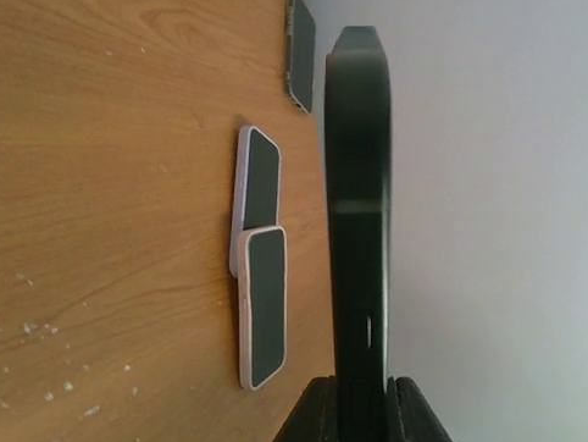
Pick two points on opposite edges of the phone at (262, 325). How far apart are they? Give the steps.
Actual size: about 15.3 cm
Edge pixels: (262, 228), (262, 385)
Size in pixels = 385 - 228 = 157 px
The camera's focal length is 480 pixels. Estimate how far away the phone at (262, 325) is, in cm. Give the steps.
Distance = focal length * actual size / size in pixels = 480 * 15.3 / 157 = 46.8 cm
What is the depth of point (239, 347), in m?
0.446
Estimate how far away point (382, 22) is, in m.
0.693
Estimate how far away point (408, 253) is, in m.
0.739
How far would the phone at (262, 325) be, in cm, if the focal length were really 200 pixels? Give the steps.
Distance = focal length * actual size / size in pixels = 200 * 15.3 / 157 = 19.5 cm
